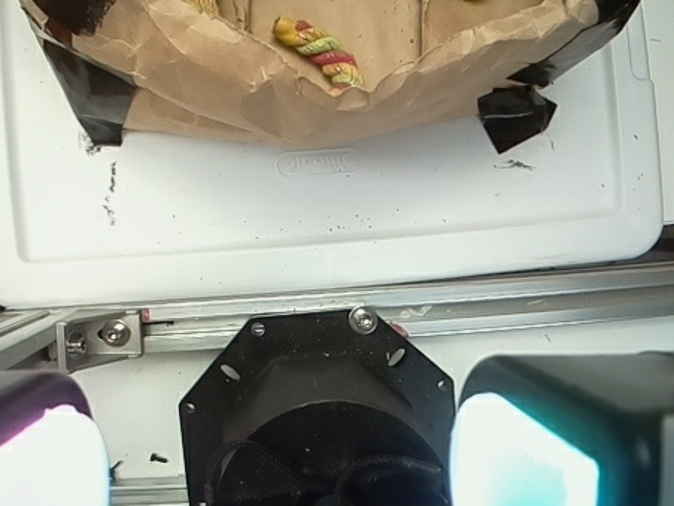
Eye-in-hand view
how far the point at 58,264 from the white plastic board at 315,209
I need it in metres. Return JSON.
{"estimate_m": 0.160}
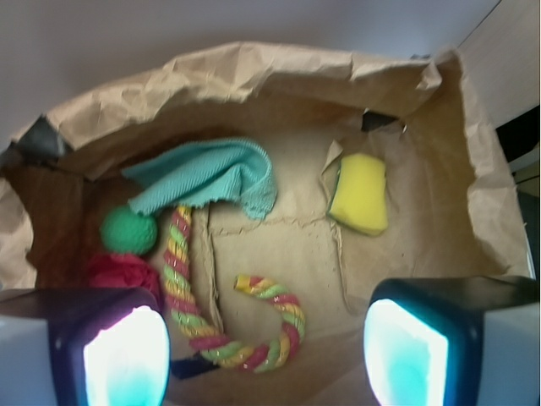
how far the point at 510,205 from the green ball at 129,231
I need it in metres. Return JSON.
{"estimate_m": 0.226}
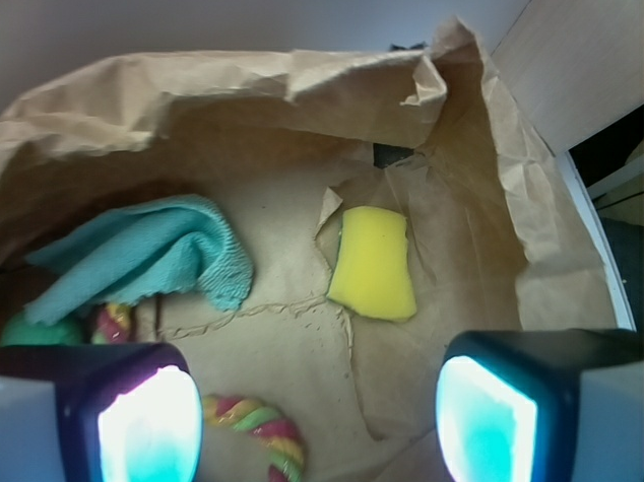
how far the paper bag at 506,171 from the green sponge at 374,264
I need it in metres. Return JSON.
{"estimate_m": 0.096}
